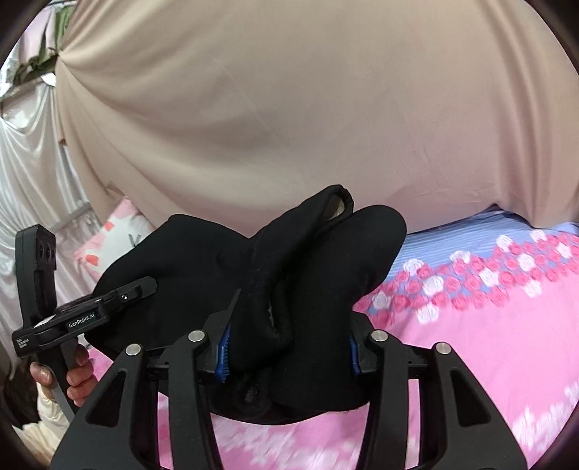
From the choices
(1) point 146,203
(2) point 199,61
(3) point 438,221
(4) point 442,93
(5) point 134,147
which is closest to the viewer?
(4) point 442,93

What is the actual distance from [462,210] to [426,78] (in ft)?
0.68

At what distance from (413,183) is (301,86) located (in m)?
0.19

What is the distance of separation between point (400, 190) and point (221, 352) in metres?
0.28

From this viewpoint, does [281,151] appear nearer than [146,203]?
Yes

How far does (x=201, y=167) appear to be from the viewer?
0.35 meters

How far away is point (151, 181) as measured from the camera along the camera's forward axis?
1.517 feet

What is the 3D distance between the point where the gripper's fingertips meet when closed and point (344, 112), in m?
0.21

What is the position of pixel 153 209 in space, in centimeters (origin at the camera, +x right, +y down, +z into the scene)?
(-39.8, -7.7, 56.4)

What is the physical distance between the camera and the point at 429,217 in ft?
0.97

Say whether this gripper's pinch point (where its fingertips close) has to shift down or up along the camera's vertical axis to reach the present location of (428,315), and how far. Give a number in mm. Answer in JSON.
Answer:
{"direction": "down", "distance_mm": 73}

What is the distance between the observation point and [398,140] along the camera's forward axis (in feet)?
0.74

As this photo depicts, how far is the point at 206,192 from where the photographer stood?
0.38 m

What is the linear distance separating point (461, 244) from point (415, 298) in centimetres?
14.0

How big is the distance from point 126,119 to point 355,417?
637mm

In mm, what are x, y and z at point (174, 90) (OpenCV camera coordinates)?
(-176, -225, 257)

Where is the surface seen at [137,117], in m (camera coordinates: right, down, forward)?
(-0.301, -0.235, 0.319)

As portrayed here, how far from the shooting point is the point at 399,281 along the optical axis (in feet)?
1.07

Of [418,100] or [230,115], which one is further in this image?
[230,115]

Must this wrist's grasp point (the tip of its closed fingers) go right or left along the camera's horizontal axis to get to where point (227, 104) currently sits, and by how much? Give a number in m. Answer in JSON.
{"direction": "left", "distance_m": 0.085}

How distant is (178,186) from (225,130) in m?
0.18

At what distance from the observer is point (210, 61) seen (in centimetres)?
21.6

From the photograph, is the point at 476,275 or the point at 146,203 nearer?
the point at 476,275

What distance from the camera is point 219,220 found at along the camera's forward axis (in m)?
0.44

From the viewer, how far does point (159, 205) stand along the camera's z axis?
0.53 m

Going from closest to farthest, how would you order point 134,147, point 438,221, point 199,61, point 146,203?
point 199,61 → point 438,221 → point 134,147 → point 146,203

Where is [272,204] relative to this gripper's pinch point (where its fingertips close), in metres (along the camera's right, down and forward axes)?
(-0.026, -0.085, 0.216)
